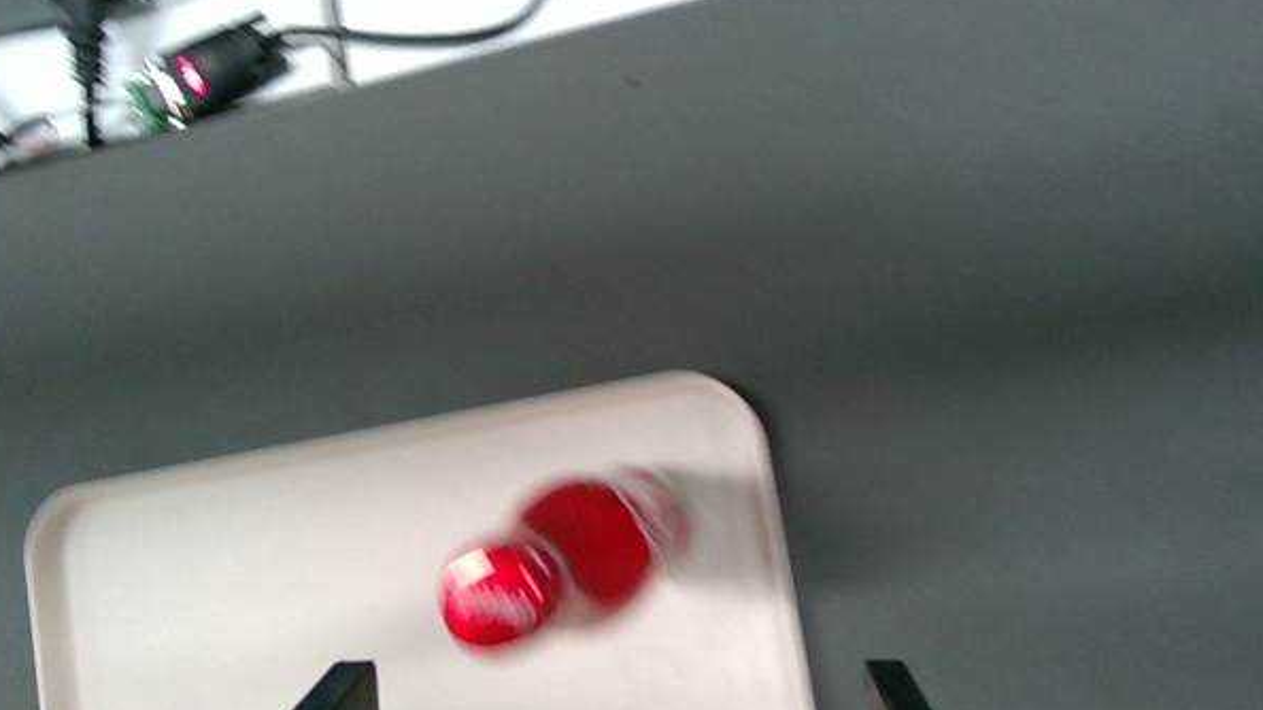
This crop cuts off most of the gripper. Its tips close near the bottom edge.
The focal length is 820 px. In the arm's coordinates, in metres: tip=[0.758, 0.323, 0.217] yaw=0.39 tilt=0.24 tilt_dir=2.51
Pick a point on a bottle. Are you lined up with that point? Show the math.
Bottle: at (566, 555)
Going straight down, the gripper lands at: (707, 550)
Offset right in the picture ≈ -0.038 m
Offset up in the picture ≈ 0.010 m
Picture right, in the arm's axes = (cos(yaw), sin(yaw)) = (cos(0.39), sin(0.39)) = (0.925, 0.380)
Picture up, in the arm's axes = (-sin(yaw), cos(yaw)) = (-0.380, 0.925)
Move = offset right × picture right + offset up × picture up = -0.038 × (0.925, 0.380) + 0.010 × (-0.380, 0.925) = (-0.039, -0.005) m
Target = tip + move = (0.758, 0.323) + (-0.039, -0.005) = (0.719, 0.318) m
Distance to move = √((-0.039)² + (-0.005)²) = 0.039 m
Lined up (within 0.02 m)? 0.039 ≥ 0.02, so no
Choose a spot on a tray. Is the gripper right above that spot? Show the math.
Tray: at (226, 653)
Going straight down, the gripper lands at: (707, 550)
Offset right in the picture ≈ -0.235 m
Offset up in the picture ≈ -0.049 m
Picture right, in the arm's axes = (cos(yaw), sin(yaw)) = (cos(0.39), sin(0.39)) = (0.925, 0.380)
Picture up, in the arm's axes = (-sin(yaw), cos(yaw)) = (-0.380, 0.925)
Move = offset right × picture right + offset up × picture up = -0.235 × (0.925, 0.380) + (-0.049) × (-0.380, 0.925) = (-0.199, -0.135) m
Target = tip + move = (0.758, 0.323) + (-0.199, -0.135) = (0.559, 0.188) m
Distance to move = √((-0.199)² + (-0.135)²) = 0.240 m
Lined up (within 0.02 m)? 0.240 ≥ 0.02, so no
